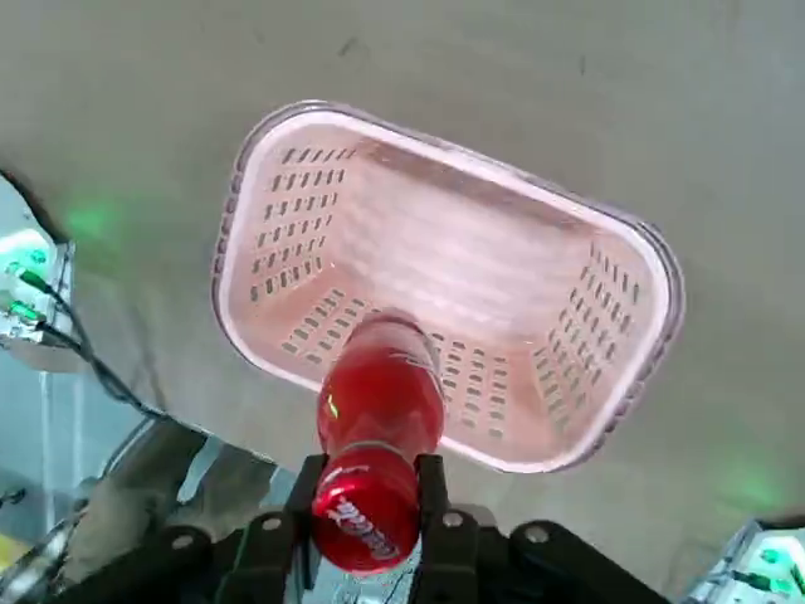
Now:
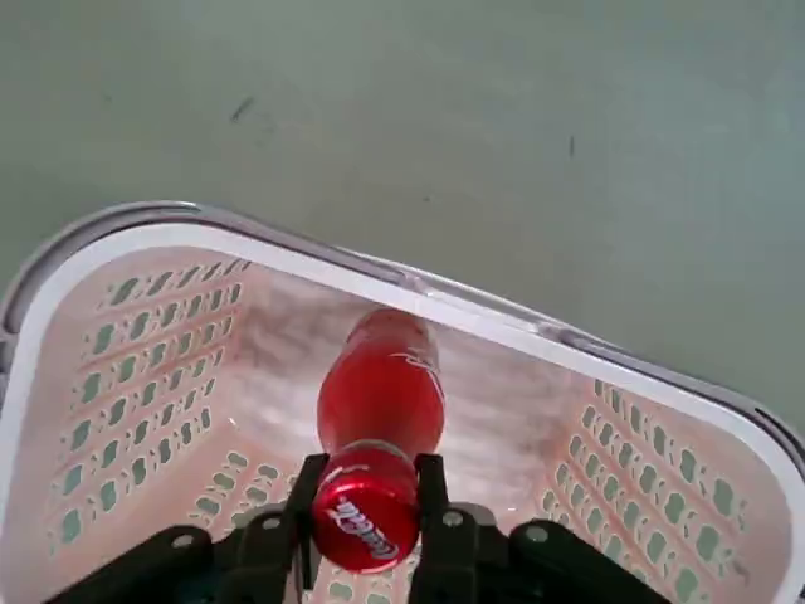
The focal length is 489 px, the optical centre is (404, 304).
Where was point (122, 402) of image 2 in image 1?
[280, 228]
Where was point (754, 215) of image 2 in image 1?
[726, 122]
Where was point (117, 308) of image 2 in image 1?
[283, 167]
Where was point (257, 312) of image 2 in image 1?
[354, 191]
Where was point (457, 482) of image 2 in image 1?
[488, 322]
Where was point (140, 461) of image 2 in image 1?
[284, 272]
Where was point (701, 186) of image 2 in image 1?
[683, 99]
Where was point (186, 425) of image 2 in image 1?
[307, 263]
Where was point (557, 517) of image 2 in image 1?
[556, 345]
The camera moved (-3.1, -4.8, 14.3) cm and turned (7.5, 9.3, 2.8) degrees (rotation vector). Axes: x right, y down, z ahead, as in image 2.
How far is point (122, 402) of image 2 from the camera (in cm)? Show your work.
Same point in image 1: (280, 228)
Lens distortion: small
Without the rotation = (280, 228) rotated by (-7.5, -9.3, -2.8) degrees = (191, 299)
Disparity in y = 299 - 402 = -103 px
Pixels from centre = 299 - 304 = -5 px
Depth = (focal length · move down - pixels from centre · move ahead) / disparity = (489 · (-4.8) - (-5) · 14.3) / (-103) = (-2347.2 - (-71.5)) / (-103) = -2275.7 / (-103) = 22.1 cm
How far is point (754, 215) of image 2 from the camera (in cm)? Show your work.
Same point in image 1: (726, 122)
Lens distortion: small
Without the rotation = (726, 122) rotated by (-7.5, -9.3, -2.8) degrees = (606, 192)
Disparity in x = 606 - 754 = -148 px
Pixels from centre = 606 - 404 = 202 px
Depth = (focal length · move right - pixels from centre · move ahead) / disparity = (489 · (-3.1) - 202 · 14.3) / (-148) = (-1515.9 - 2888.6) / (-148) = -4404.5 / (-148) = 29.8 cm
